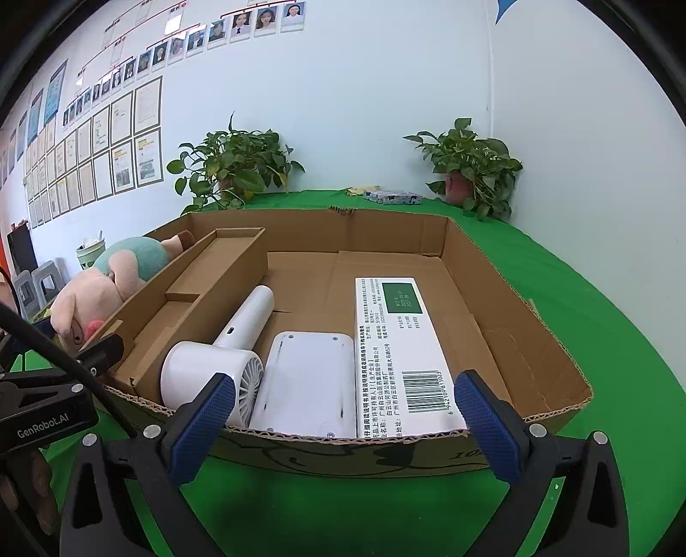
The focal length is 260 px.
dryer pixel - [193, 370]
